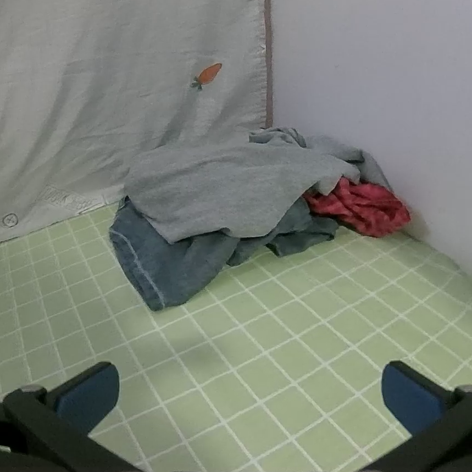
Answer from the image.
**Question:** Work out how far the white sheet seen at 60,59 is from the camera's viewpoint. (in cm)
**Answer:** 50.7cm or so.

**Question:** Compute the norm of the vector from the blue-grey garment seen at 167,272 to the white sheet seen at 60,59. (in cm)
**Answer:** Looks like 37.0cm.

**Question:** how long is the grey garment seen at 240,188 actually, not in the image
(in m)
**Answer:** Best guess, 0.315m.

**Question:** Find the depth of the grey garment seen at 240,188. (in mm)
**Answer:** Somewhere near 478mm.

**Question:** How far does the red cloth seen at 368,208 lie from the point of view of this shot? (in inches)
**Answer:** Somewhere near 21.0in.

